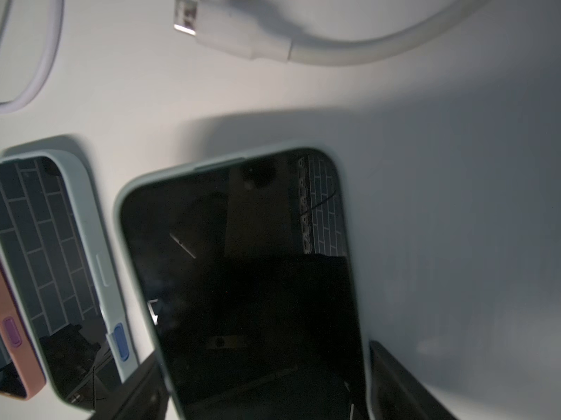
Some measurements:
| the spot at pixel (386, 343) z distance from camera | 9.4 centimeters |
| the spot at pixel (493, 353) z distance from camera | 8.7 centimeters |
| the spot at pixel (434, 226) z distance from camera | 8.2 centimeters |
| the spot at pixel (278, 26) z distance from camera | 7.9 centimeters |
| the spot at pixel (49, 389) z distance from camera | 15.9 centimeters |
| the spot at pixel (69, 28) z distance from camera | 9.7 centimeters |
